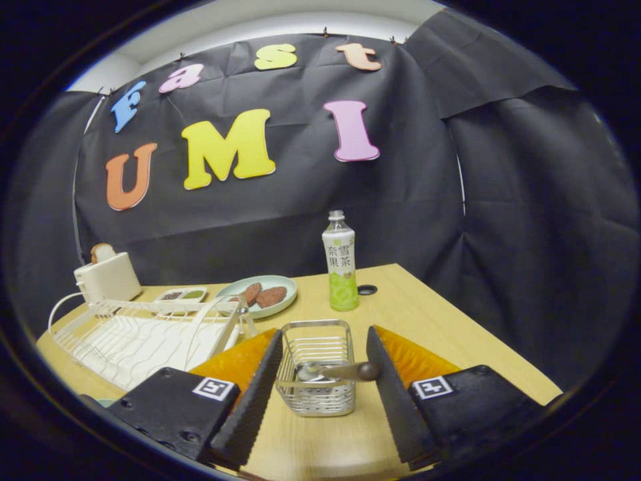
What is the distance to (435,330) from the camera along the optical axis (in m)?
0.272

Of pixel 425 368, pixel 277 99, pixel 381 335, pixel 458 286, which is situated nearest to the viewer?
pixel 425 368

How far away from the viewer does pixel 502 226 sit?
0.508 meters

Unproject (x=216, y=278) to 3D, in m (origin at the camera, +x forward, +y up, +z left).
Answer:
(0.692, -0.154, 0.370)

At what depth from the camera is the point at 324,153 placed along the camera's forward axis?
66.5 centimetres

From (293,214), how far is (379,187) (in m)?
0.305

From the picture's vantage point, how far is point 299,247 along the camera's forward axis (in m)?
0.703

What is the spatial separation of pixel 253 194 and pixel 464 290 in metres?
0.894

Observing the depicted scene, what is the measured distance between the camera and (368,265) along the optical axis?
72.3cm

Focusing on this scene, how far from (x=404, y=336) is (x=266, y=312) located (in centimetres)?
25.4

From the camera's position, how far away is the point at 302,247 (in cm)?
70.4

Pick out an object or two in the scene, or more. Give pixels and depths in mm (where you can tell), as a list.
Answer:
- wire basket [316, 368]
- small sauce tray [182, 295]: 491 mm
- toaster [108, 276]
- tall drink bottle [340, 261]: 373 mm
- wooden worktop [426, 321]: 304 mm

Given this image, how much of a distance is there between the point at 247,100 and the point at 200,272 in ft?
2.496

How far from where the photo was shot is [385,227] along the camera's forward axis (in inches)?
27.86

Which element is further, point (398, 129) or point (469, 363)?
point (398, 129)

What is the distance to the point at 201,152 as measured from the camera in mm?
628

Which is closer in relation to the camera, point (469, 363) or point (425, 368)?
point (425, 368)

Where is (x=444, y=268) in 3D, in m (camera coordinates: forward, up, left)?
(0.731, -0.123, -0.481)
